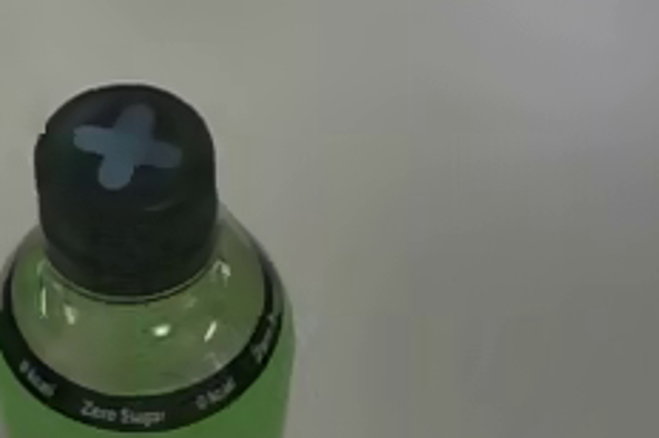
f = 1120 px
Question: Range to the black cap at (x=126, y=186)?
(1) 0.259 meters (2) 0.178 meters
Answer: (2) 0.178 meters

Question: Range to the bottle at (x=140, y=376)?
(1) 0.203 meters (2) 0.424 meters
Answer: (1) 0.203 meters

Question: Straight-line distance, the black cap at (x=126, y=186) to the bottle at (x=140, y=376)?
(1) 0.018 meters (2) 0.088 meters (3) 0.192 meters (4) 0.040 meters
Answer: (4) 0.040 meters

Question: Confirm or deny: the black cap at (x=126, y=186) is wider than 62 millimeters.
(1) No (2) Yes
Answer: (1) No

